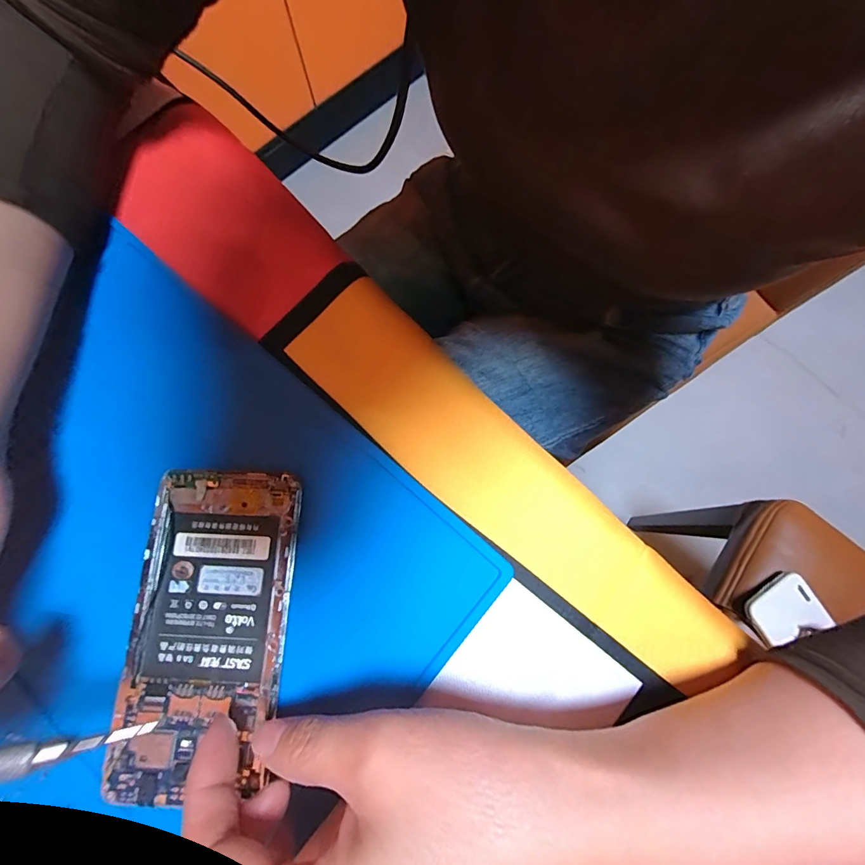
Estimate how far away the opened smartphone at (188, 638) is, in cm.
18.8
